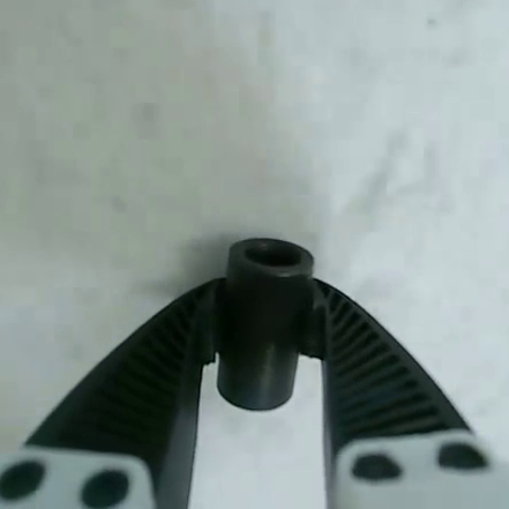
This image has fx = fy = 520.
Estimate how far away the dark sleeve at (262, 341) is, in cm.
12.7
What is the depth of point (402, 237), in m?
0.139
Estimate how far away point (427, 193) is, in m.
0.135
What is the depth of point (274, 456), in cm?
16.3
